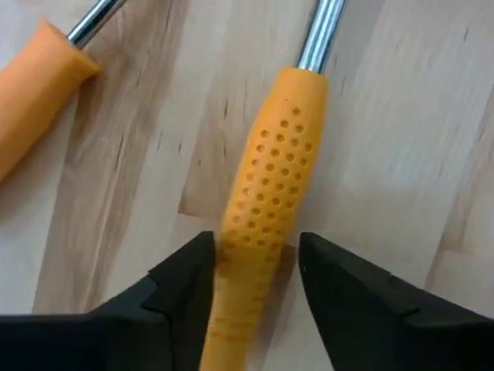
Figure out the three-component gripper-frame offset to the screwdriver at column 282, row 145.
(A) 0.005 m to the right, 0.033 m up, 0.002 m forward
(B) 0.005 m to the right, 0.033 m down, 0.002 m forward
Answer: (A) 0.005 m to the right, 0.033 m up, 0.002 m forward
